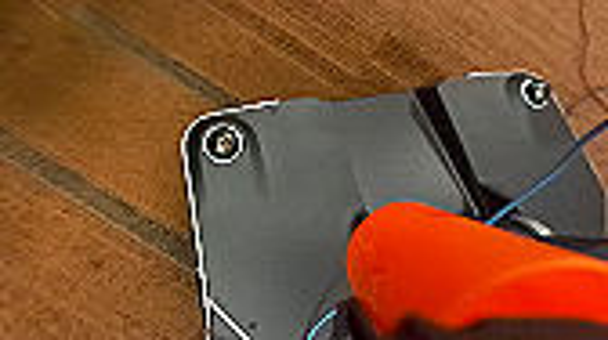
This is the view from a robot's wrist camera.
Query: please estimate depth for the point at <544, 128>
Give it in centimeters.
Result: 57.0 cm
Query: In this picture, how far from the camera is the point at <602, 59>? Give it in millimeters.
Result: 1046 mm
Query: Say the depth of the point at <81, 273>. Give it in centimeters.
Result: 63.1 cm
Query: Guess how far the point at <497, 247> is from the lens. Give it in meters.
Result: 0.118 m
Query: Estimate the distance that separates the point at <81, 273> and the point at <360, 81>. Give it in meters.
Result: 0.747 m
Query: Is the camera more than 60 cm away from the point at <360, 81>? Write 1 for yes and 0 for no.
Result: 1
